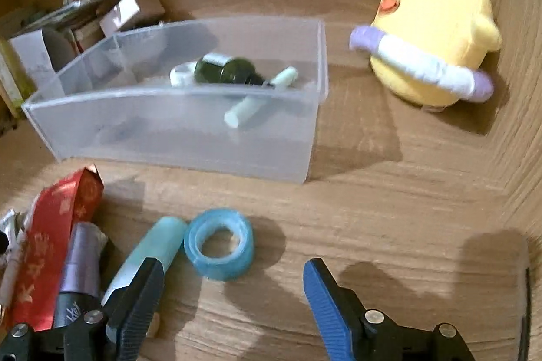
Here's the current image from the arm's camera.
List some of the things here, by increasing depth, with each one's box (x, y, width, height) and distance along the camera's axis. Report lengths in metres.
1. blue tape roll: [184, 209, 70, 72]; 0.138 m
2. teal tube: [102, 216, 86, 89]; 0.151 m
3. clear plastic bin: [23, 16, 305, 166]; 0.160 m
4. white tape roll: [170, 62, 27, 25]; 0.254 m

